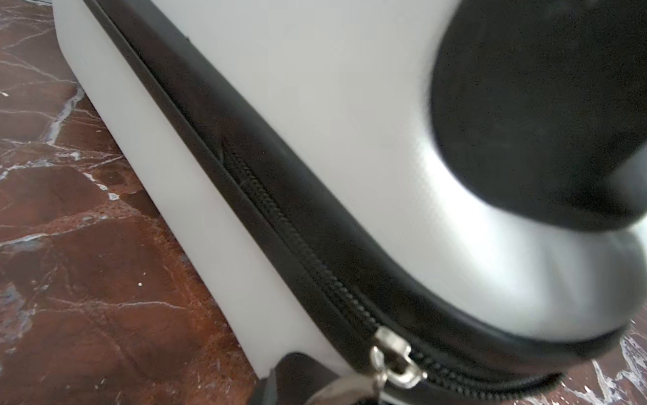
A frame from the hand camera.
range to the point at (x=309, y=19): 0.07 metres
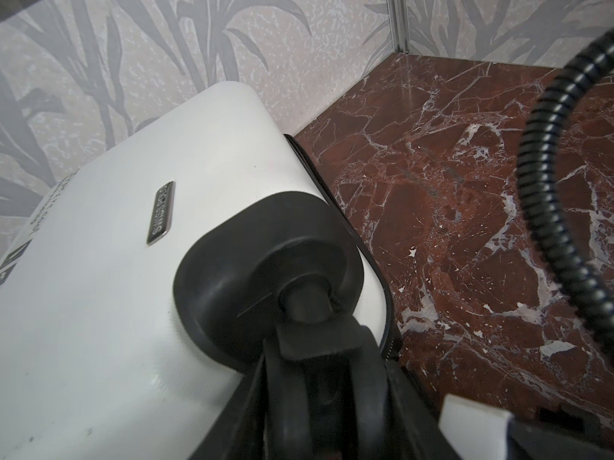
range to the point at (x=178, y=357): 0.11 metres
